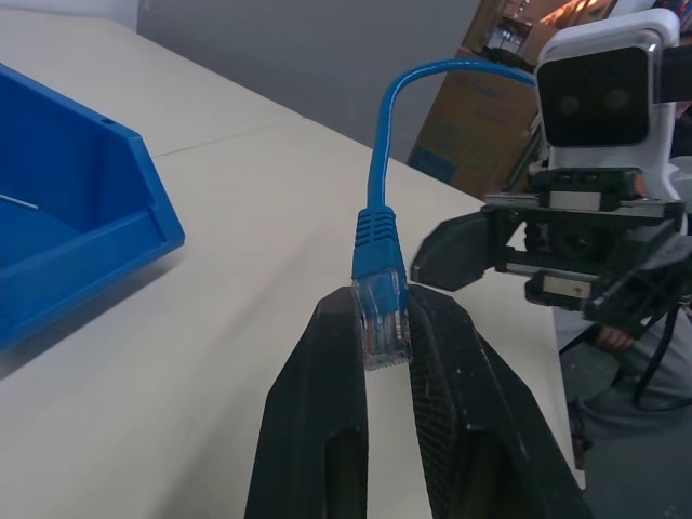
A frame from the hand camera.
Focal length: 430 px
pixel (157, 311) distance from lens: 23.2 centimeters
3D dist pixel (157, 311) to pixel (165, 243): 3.8 centimeters
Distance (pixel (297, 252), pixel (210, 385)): 14.6 centimeters
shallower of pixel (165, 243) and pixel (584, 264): pixel (584, 264)
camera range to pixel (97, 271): 19.4 centimeters
